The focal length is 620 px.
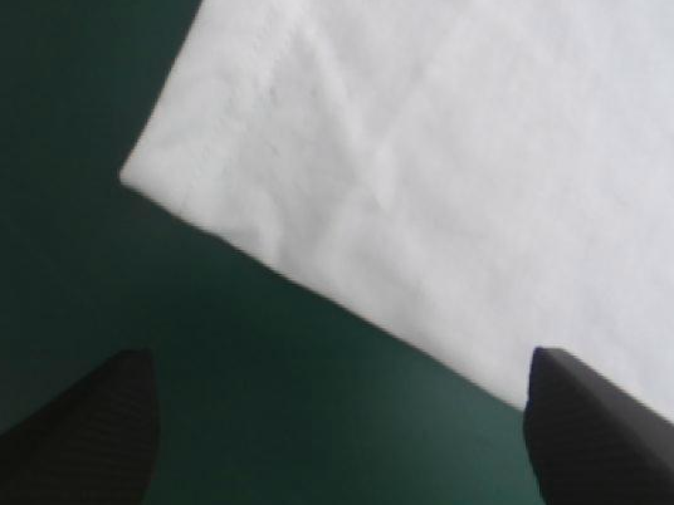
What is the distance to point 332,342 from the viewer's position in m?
0.163

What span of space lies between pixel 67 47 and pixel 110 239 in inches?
1.85

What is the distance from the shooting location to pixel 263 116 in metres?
0.153

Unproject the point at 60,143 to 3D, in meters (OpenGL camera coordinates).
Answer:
(-0.067, 0.027, -0.151)

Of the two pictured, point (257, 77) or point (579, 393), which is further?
point (257, 77)

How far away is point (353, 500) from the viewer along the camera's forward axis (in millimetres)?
170

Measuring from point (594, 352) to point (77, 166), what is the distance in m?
0.140

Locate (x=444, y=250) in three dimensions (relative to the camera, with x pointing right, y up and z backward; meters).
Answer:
(0.028, 0.001, -0.160)

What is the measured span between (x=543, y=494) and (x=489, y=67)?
9.7cm

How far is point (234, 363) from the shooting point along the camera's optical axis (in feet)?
0.530

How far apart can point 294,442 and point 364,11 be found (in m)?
0.111

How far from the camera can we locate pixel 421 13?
0.493 feet

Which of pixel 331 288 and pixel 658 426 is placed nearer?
pixel 658 426

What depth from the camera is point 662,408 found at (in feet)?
0.555

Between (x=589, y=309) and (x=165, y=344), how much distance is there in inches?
4.33

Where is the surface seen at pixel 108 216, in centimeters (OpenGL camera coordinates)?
(-5.7, 0.9, -15.4)

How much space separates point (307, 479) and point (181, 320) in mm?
54

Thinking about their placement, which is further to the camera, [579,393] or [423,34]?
[423,34]

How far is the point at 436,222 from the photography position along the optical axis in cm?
15.9

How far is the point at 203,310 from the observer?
15.9 centimetres

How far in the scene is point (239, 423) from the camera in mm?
164
